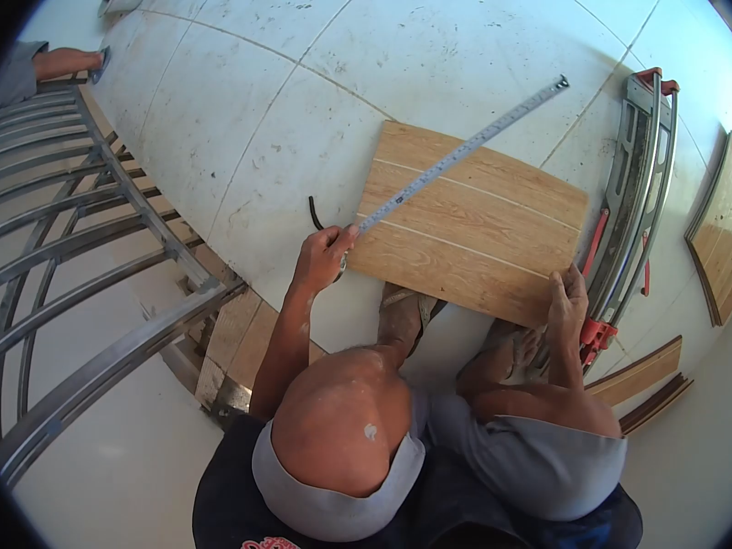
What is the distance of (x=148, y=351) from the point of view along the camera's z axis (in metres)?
0.384

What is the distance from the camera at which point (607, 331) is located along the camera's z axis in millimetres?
379

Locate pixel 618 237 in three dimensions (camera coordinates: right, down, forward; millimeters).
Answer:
(480, -71, 372)

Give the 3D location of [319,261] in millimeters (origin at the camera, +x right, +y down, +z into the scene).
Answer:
(-73, -21, 438)

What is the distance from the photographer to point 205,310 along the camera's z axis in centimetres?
54.2

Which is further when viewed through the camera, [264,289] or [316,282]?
[264,289]

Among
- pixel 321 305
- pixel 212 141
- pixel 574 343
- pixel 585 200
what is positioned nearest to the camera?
pixel 574 343

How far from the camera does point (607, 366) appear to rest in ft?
1.611

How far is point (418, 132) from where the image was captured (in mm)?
442

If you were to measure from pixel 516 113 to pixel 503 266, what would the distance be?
0.858 feet

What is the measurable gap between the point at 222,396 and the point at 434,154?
3.727ft

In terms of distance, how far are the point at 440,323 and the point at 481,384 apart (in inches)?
6.60

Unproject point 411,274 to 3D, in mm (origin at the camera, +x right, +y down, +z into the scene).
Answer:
(79, 1, 487)

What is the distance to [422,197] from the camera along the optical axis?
46.1 centimetres

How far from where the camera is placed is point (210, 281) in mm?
563

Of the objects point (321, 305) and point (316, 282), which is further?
point (321, 305)

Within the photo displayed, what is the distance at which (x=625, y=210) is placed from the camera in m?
0.352

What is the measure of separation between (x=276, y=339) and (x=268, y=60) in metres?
0.585

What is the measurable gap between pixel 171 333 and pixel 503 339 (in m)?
0.650

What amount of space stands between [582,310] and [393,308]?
34.0cm

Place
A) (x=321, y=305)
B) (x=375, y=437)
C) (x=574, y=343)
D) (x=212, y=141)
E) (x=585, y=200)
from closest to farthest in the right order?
1. (x=375, y=437)
2. (x=574, y=343)
3. (x=585, y=200)
4. (x=212, y=141)
5. (x=321, y=305)

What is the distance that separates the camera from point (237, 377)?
33.80 inches
